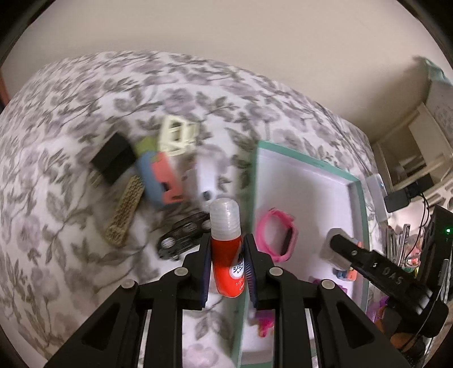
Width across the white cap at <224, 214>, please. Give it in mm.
19 millimetres
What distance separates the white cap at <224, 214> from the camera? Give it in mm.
109 millimetres
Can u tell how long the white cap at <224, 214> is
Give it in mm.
27 millimetres
